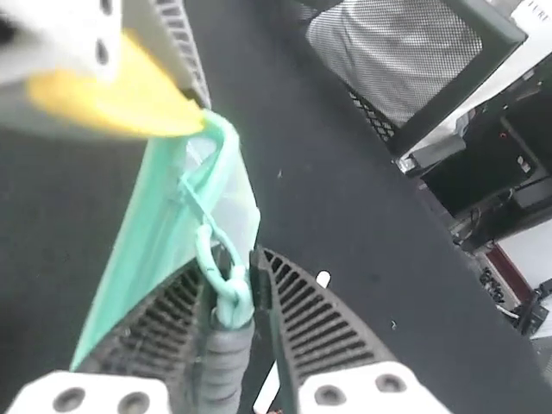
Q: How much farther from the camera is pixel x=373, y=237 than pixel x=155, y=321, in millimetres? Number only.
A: 339
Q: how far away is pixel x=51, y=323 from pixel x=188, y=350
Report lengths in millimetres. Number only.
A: 232
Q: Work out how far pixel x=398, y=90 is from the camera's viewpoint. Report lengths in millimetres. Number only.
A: 673
